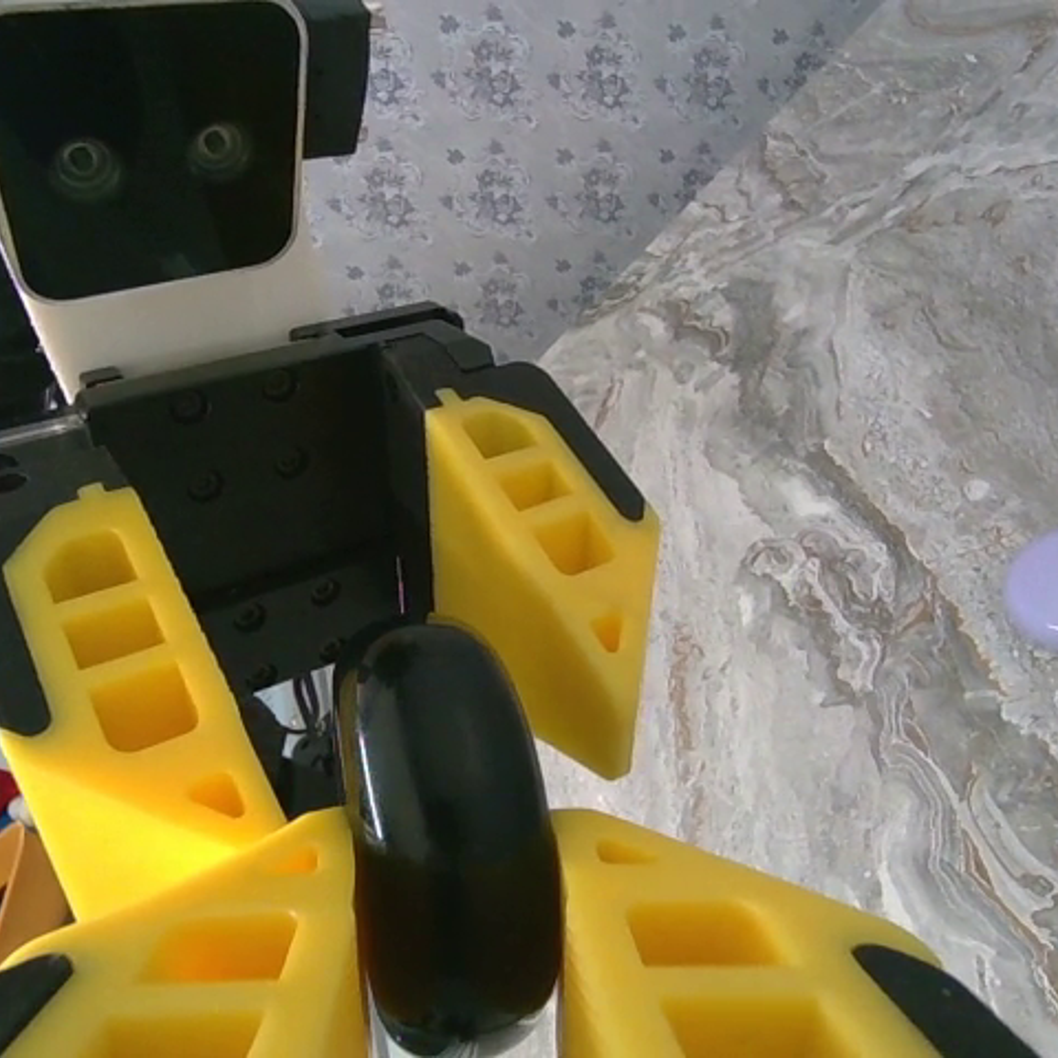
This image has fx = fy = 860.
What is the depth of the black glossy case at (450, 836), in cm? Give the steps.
True span ≈ 1.9 cm
Endpoints: (356, 848), (553, 824)
Apparent span = √((553 − 356)² + (848 − 824)²) = 198 px
Distance from the camera = focal length × true span / apparent span = 860 × 1.9 / 198 = 8.3 cm
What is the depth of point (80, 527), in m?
0.118
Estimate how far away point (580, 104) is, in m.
0.648
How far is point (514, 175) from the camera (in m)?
0.666
